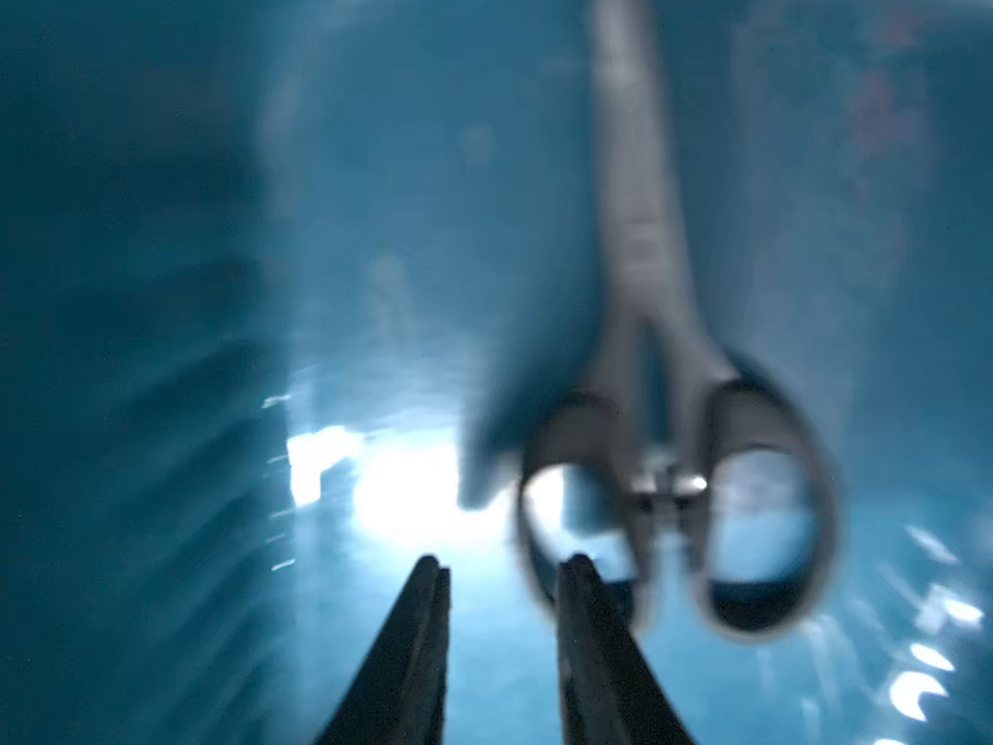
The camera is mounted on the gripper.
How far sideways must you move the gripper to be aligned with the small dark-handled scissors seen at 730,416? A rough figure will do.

Right: 4 cm.

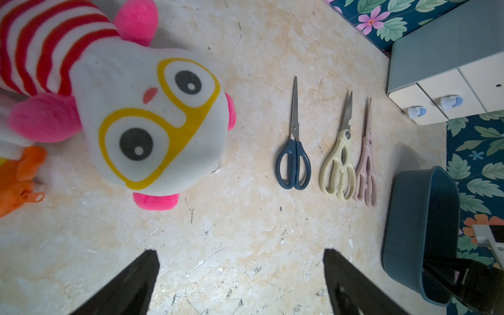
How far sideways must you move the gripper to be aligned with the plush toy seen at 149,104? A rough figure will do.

Left: 6 cm.

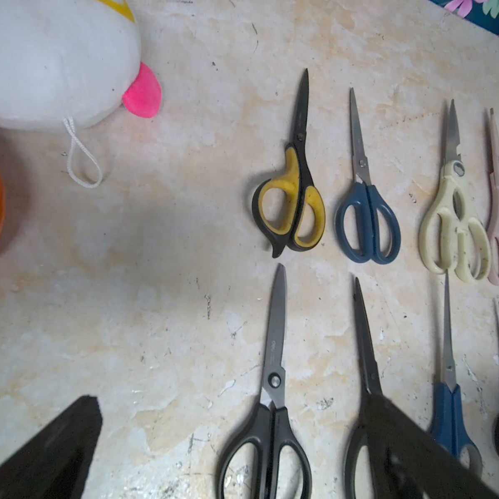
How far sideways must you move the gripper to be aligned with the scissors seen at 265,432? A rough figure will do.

Right: 2 cm.

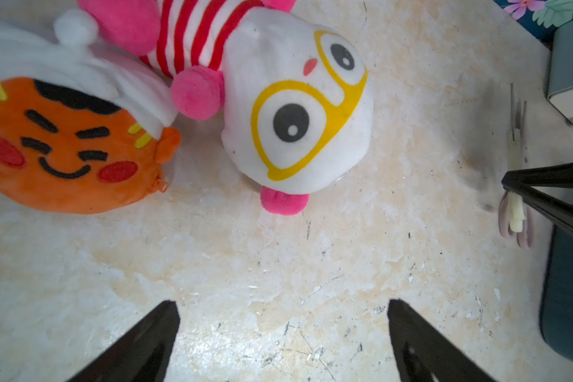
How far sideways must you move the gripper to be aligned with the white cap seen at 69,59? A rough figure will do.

Left: 10 cm.

